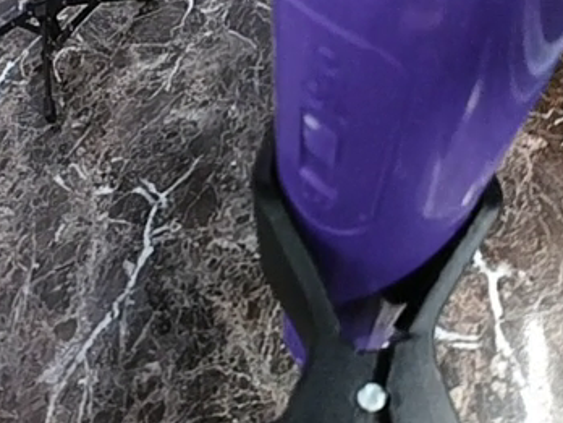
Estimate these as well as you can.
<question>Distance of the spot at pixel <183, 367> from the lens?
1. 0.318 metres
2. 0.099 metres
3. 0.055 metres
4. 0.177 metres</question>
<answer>1</answer>
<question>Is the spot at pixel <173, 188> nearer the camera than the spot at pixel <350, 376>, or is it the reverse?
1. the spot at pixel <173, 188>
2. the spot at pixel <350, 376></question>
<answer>2</answer>
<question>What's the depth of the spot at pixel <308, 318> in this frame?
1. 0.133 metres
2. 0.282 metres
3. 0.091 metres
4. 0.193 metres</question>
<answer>3</answer>
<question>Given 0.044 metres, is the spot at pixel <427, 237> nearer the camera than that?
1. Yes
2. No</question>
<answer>2</answer>
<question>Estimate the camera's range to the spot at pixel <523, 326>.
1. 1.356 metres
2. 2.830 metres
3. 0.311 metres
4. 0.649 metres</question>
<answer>3</answer>
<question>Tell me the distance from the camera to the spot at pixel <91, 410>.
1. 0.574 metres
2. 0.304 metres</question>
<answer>2</answer>
